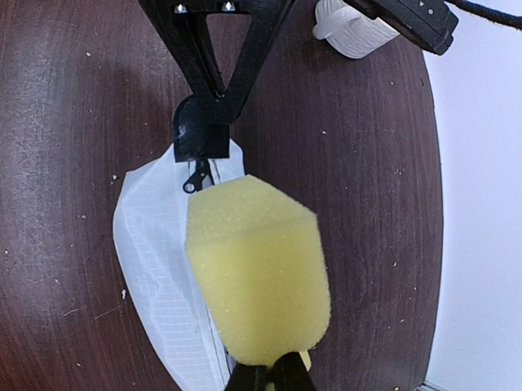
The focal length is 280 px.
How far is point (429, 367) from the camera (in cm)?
45.5
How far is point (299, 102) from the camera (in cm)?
30.1
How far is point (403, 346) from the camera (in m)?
0.396
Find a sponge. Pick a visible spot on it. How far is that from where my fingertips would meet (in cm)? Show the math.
Where the fingertips would meet: at (269, 341), depth ≈ 9.2 cm
Sponge: at (254, 252), depth ≈ 6.6 cm
Forward = object depth − fingertip depth = 6.6 − 9.2 = -2.6 cm
Right of the fingertips ≈ -0.4 cm
Down from the fingertips ≈ -4.0 cm
Total distance = √(forward² + right² + down²) = √((-2.6)² + (-0.4)² + (-4.0)²) = 4.8 cm
